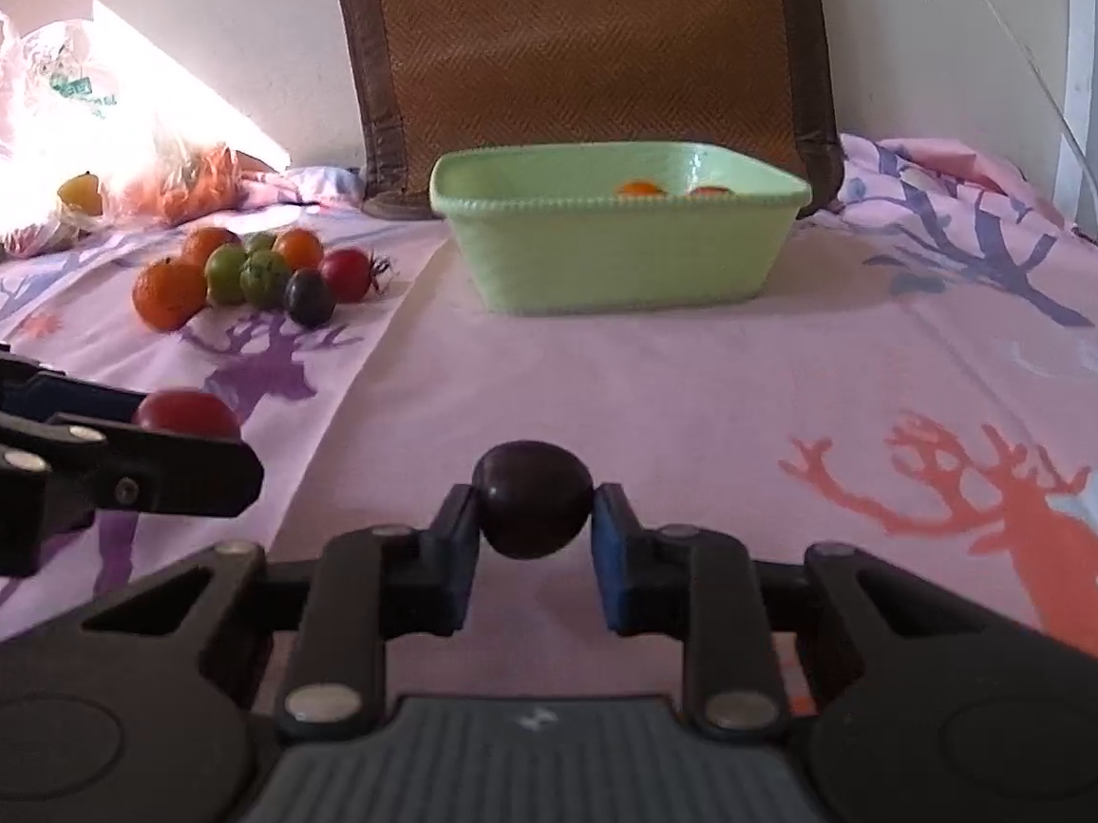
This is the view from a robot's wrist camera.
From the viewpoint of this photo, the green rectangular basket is 28 cm away.
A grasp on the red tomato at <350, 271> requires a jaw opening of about 3 cm.
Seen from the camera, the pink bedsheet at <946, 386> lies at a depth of 23 cm.
